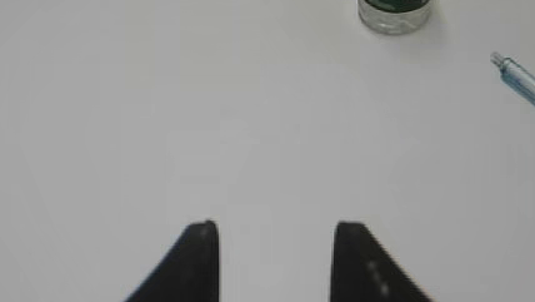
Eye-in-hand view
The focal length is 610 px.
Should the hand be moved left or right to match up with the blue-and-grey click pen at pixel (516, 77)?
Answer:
Pretty sure it's right.
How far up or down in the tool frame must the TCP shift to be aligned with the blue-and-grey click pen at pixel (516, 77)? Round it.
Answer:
The gripper should go 7 cm down.
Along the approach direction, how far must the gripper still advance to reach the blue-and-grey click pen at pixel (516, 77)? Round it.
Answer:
Approximately 33 cm.
